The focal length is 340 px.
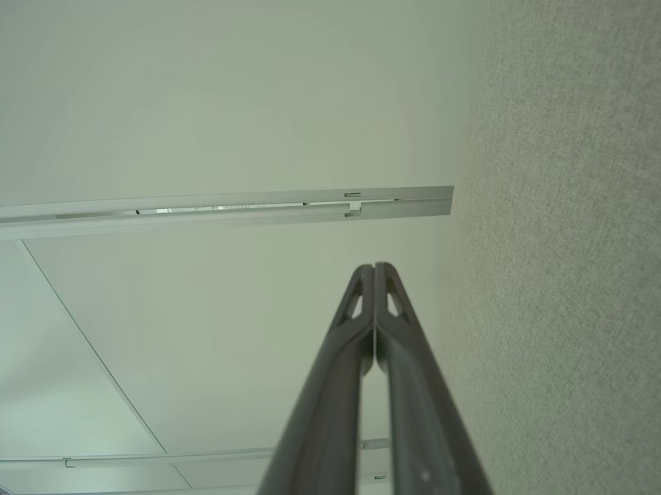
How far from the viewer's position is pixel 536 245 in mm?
209

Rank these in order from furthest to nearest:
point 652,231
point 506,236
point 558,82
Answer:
point 506,236
point 558,82
point 652,231

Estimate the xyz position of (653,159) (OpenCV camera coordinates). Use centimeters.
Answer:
(12.6, -3.5, 11.9)

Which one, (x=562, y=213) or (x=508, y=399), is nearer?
(x=562, y=213)

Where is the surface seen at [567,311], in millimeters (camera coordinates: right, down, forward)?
(134, 36, 179)

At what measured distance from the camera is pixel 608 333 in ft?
0.489

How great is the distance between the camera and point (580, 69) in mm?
157

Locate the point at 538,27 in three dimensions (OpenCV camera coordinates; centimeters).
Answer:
(12.8, -13.7, 19.5)

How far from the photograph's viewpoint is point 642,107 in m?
0.122

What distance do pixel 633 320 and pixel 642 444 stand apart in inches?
2.15

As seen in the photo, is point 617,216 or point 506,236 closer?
point 617,216

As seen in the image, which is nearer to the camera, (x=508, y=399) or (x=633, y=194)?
(x=633, y=194)

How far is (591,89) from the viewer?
0.150 metres

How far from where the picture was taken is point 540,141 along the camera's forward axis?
0.652 feet

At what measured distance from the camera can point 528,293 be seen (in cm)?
22.3

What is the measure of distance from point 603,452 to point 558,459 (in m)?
0.047

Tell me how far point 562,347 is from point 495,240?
0.114 meters

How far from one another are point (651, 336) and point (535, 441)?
0.449 ft

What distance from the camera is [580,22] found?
155mm

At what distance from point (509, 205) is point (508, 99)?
8.0cm

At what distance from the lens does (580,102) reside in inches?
6.23

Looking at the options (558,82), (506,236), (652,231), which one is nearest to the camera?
(652,231)

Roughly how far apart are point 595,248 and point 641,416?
7.7 centimetres
